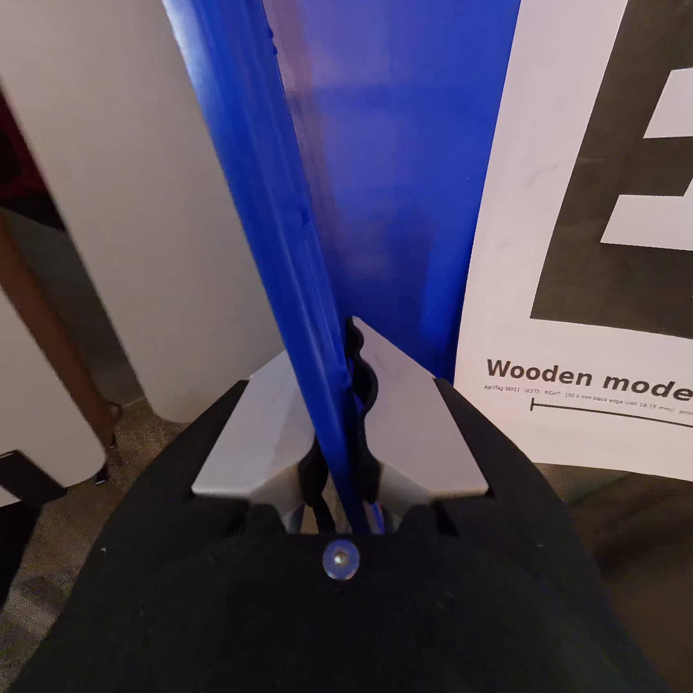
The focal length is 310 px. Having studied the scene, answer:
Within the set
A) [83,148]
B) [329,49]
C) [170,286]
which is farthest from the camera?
[170,286]

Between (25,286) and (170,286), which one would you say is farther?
(170,286)

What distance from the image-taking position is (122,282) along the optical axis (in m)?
0.180

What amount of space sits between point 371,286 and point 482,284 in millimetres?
58

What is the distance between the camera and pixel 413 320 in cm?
17.4

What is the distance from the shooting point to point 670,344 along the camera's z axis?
135 mm

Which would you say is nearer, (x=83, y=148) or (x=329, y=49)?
(x=329, y=49)

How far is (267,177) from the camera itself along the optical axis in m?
0.049

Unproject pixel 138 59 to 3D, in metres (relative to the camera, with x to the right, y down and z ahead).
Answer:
(-0.095, -0.131, 0.141)

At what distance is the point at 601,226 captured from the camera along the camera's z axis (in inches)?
5.28

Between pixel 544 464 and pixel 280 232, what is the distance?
0.303 meters

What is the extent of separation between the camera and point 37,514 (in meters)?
0.225

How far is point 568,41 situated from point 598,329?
0.117 meters

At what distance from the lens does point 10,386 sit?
0.519 feet

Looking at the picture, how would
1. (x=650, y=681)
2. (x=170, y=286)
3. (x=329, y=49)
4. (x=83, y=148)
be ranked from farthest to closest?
(x=170, y=286)
(x=83, y=148)
(x=329, y=49)
(x=650, y=681)

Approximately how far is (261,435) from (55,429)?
182 millimetres

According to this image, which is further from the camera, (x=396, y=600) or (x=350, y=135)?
(x=350, y=135)

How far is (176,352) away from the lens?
21.5 cm

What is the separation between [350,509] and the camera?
0.297 ft

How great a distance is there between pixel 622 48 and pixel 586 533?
14.68 inches

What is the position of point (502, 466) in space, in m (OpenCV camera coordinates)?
(0.036, 0.028, 0.069)

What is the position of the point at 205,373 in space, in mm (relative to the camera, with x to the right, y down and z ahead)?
(-108, 21, 233)

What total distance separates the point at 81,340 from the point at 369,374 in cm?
19.9
